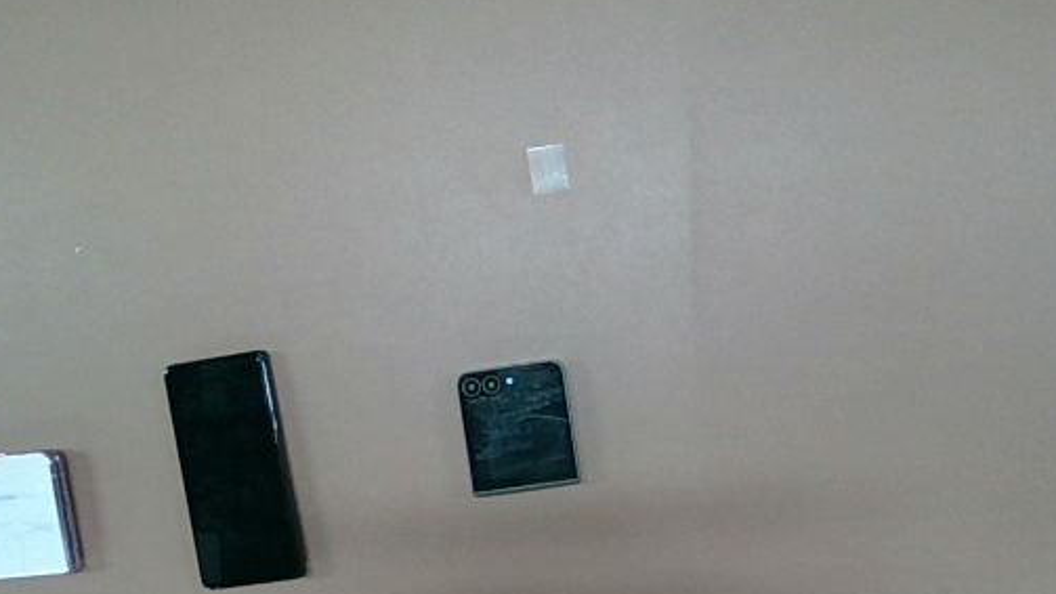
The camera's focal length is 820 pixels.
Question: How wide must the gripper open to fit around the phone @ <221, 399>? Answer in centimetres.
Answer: 7.5 centimetres

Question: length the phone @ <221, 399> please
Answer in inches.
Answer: 6.2 inches

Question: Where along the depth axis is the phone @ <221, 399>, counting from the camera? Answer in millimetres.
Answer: 550 millimetres

